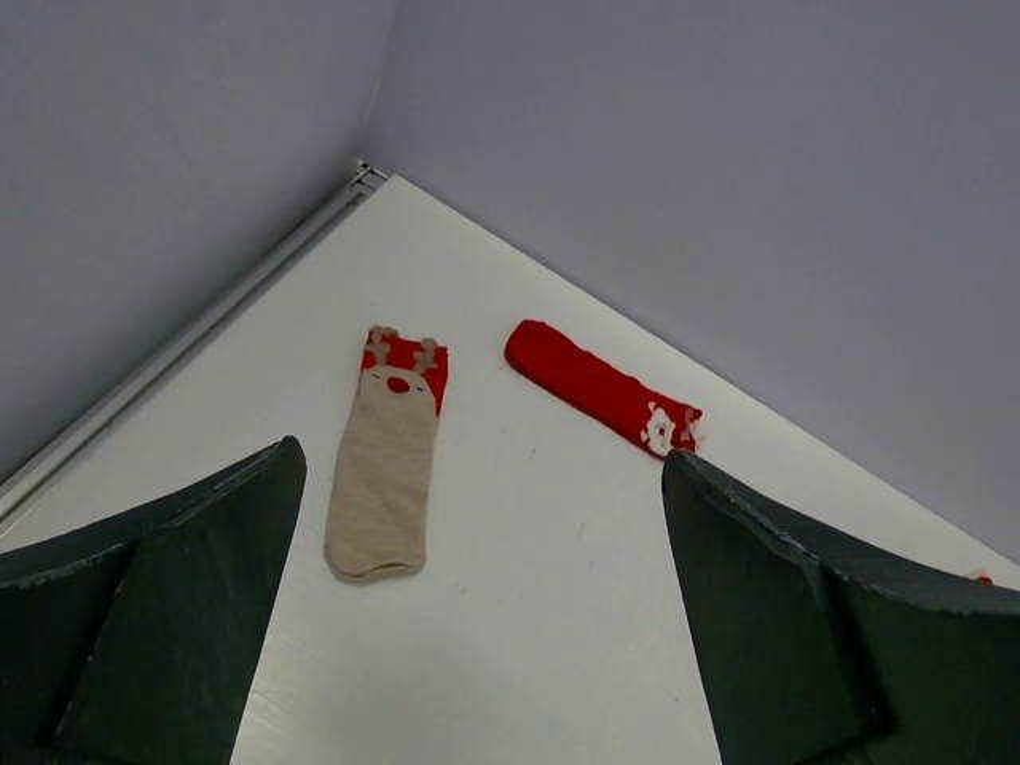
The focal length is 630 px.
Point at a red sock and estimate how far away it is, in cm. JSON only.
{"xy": [598, 388], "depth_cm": 68.4}
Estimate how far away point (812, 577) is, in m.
0.078
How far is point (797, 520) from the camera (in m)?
0.100
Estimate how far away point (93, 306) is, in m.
0.437
